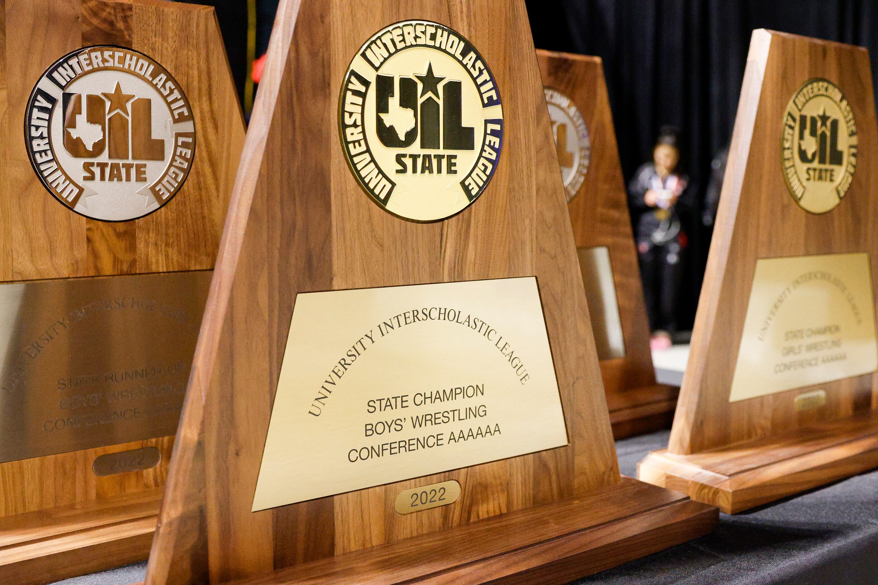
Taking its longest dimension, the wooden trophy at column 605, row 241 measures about 401mm.
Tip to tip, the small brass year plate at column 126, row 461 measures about 53mm.
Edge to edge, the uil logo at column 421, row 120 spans 135mm.
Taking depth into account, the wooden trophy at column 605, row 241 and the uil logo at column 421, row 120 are 495mm apart.
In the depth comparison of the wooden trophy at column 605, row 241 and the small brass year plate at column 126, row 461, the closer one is the small brass year plate.
